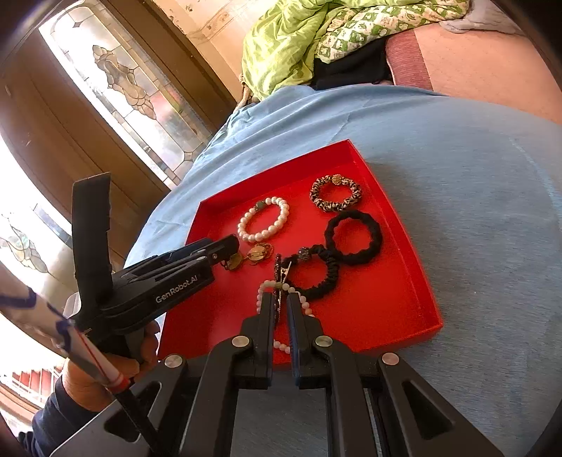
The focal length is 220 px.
> Of the spot at 201,99 and the spot at 445,204, which has the smaller depth?
spot at 445,204
> Report the point-to-point distance between the spot at 131,106 and the spot at 203,368. (Unit: centimetres) Number only.
107.3
> Are the camera and the spot at 160,162 separated by more than 120 cm? (yes/no)
no
> Tell me the distance from the viewpoint to the spot at 131,106. (Unit: centimetres) Number only.
64.8
> For the spot at 202,225 and the spot at 223,291, which is farther from the camera?
spot at 202,225
> I want to know how far the spot at 203,368 is from the camera. (Unit: centimetres) Number only.
6.7
> How far does the spot at 223,291 sit from the spot at 160,162, in centimetres? Number only.
87.7
